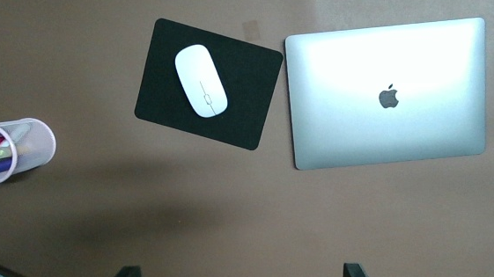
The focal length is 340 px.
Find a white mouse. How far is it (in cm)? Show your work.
Position in the image: (199, 78)
Edge pixels: (187, 47), (213, 116)
Size in the image = √((213 − 187)² + (116 − 47)²) = 74 px
Physical size ≈ 11.0 cm
Depth = focal length × physical size ÷ size in the image = 340 × 11.0 ÷ 74 = 50.5 cm
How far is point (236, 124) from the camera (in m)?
0.55
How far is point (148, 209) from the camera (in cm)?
57.3
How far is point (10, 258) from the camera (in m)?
0.59
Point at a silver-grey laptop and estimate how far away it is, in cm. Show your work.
Position in the image: (381, 95)
Edge pixels: (289, 102), (484, 85)
Size in the image = √((484 − 289)² + (102 − 85)²) = 196 px
Physical size ≈ 30.2 cm
Depth = focal length × physical size ÷ size in the image = 340 × 30.2 ÷ 196 = 52.4 cm
